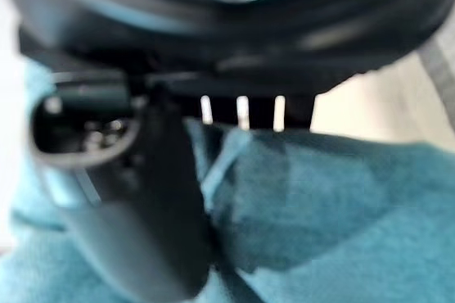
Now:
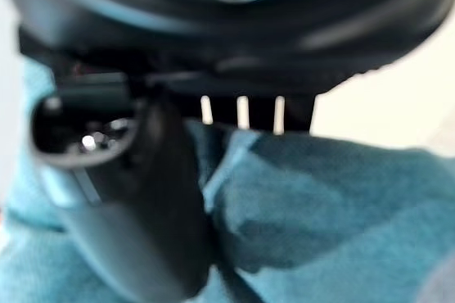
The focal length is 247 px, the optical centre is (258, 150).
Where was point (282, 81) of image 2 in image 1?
on the gripper
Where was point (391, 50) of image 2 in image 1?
on the gripper
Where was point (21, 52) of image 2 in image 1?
on the gripper
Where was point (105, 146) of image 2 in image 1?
on the gripper
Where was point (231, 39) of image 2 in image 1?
on the gripper
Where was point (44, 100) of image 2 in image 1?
on the gripper
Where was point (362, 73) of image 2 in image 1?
on the gripper
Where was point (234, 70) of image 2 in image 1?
on the gripper
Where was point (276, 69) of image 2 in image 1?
on the gripper
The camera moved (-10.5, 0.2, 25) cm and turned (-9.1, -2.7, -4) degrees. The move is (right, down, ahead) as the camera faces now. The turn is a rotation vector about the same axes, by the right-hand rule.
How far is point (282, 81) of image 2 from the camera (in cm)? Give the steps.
Same point in image 1: it moves with the camera, so can't triangulate
Depth by eye ≈ 6.8 cm
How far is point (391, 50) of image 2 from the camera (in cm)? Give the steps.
Same point in image 1: it moves with the camera, so can't triangulate
Depth by eye ≈ 6.0 cm
